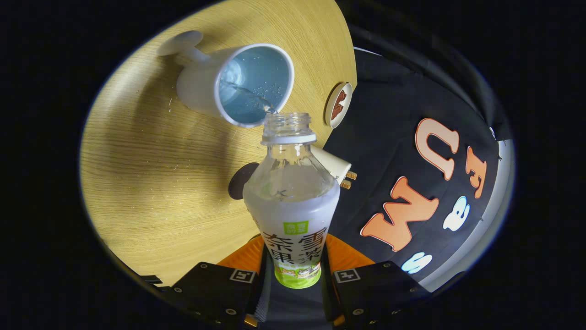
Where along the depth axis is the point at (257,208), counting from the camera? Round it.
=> 7 centimeters
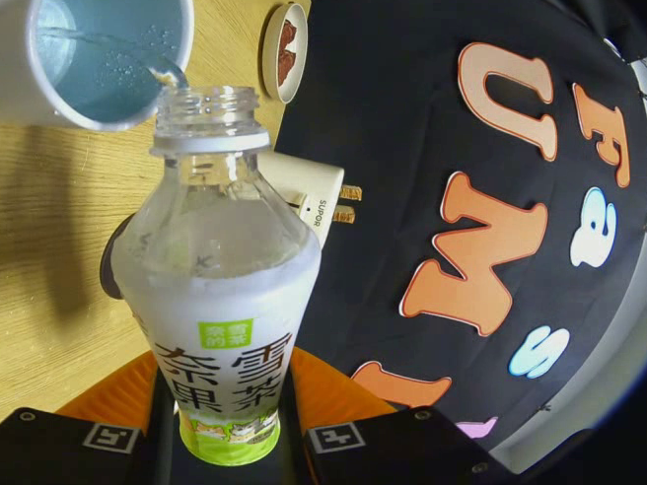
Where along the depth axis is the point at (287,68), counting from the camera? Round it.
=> 49 centimeters
